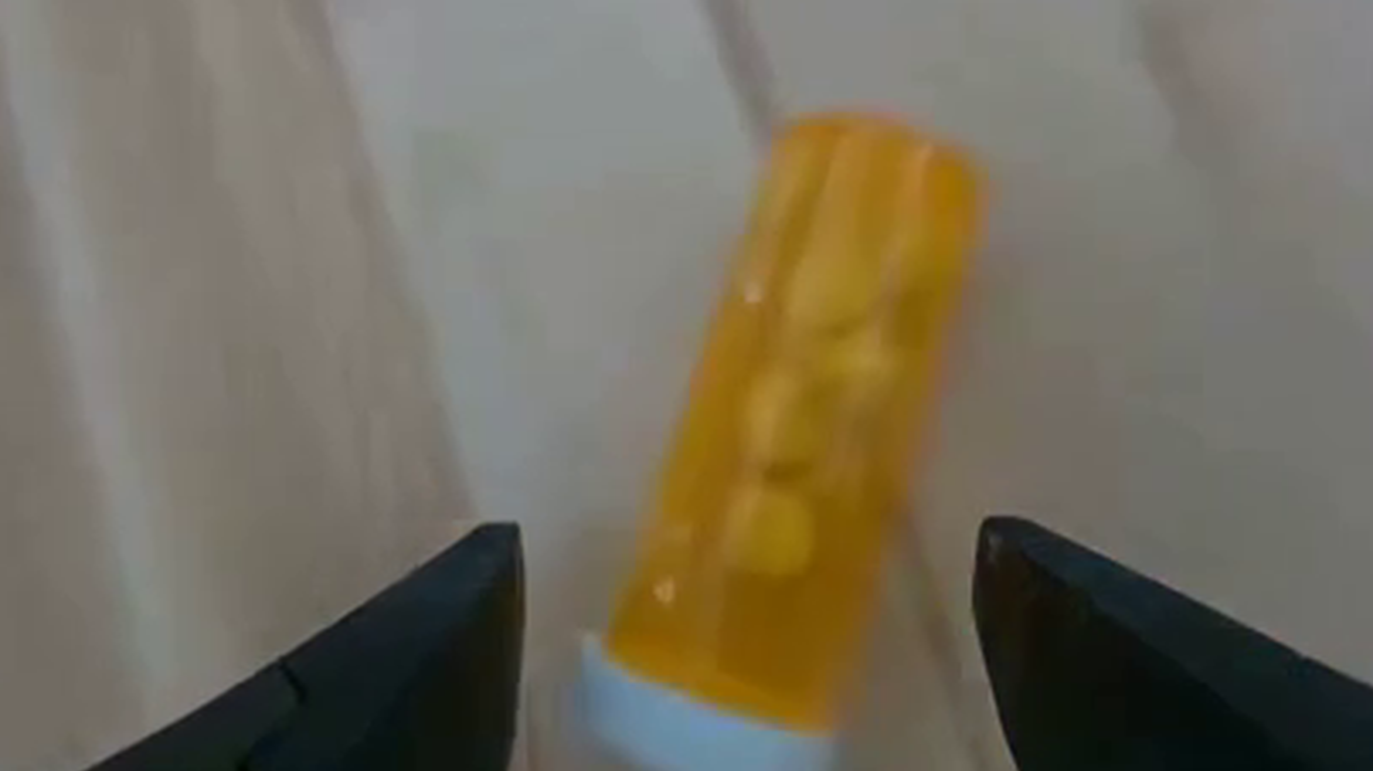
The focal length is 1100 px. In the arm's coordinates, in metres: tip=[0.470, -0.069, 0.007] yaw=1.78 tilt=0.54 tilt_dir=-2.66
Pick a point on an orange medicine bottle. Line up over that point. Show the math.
Orange medicine bottle: pixel (790, 422)
Where the gripper would land: (747, 573)
Gap right in the picture ≈ 0.005 m
Gap up in the picture ≈ 0.014 m
Picture right, in the arm's axes = (cos(yaw), sin(yaw)) = (cos(1.78), sin(1.78)) = (-0.208, 0.978)
Picture up, in the arm's axes = (-sin(yaw), cos(yaw)) = (-0.978, -0.208)
Move = gap right * picture right + gap up * picture up = 0.005 * (-0.208, 0.978) + 0.014 * (-0.978, -0.208) = (-0.015, 0.002) m
New position = tip + move = (0.470, -0.069) + (-0.015, 0.002) = (0.455, -0.067) m
Length of the move = sqrt((-0.015)^2 + 0.002^2) = 0.015 m
Lined up already (within 0.02 m)? 0.015 < 0.02, so yes
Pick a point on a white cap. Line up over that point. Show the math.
White cap: pixel (705, 728)
Where the gripper would land: (747, 573)
Gap right in the picture ≈ -0.004 m
Gap up in the picture ≈ -0.015 m
Picture right, in the arm's axes = (cos(yaw), sin(yaw)) = (cos(1.78), sin(1.78)) = (-0.208, 0.978)
Picture up, in the arm's axes = (-sin(yaw), cos(yaw)) = (-0.978, -0.208)
Move = gap right * picture right + gap up * picture up = -0.004 * (-0.208, 0.978) + (-0.015) * (-0.978, -0.208) = (0.016, -0.001) m
New position = tip + move = (0.470, -0.069) + (0.016, -0.001) = (0.486, -0.070) m
Length of the move = sqrt(0.016^2 + (-0.001)^2) = 0.016 m
Lined up already (within 0.02 m)? 0.016 < 0.02, so yes
